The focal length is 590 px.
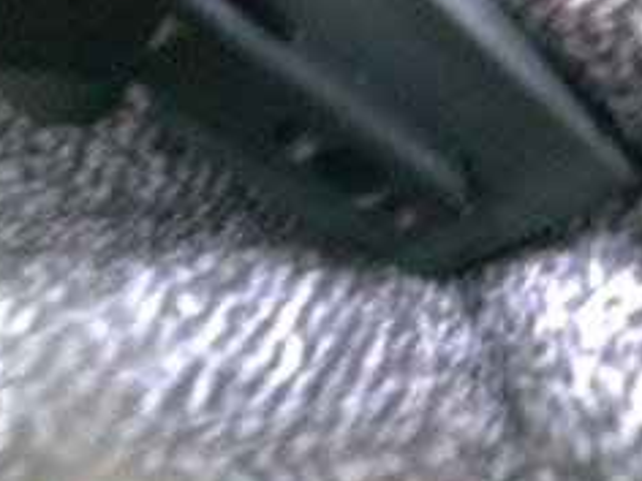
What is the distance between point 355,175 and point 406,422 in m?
0.026

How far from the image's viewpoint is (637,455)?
4.9 centimetres

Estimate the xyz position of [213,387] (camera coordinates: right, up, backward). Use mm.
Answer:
(-9, -13, -51)

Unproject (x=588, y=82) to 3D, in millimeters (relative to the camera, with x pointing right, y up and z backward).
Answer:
(21, 13, -47)

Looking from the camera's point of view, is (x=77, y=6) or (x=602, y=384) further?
(x=602, y=384)

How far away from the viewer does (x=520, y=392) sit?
5.6 centimetres

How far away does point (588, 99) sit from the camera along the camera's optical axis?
0.047 metres

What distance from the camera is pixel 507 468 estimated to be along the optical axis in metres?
0.057

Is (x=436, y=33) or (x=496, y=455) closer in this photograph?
(x=436, y=33)

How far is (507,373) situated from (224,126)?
36 millimetres

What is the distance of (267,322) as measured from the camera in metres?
0.050

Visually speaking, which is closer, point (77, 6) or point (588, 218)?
point (77, 6)

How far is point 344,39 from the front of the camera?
37mm

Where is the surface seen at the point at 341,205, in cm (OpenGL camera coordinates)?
(0.2, 0.3, -4.4)

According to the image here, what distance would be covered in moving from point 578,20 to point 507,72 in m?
0.012

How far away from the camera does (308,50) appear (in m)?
0.037

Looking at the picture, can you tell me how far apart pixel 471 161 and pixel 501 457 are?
0.100 feet

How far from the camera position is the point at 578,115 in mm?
43

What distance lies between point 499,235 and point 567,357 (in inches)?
0.55

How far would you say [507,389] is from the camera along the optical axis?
5.7cm
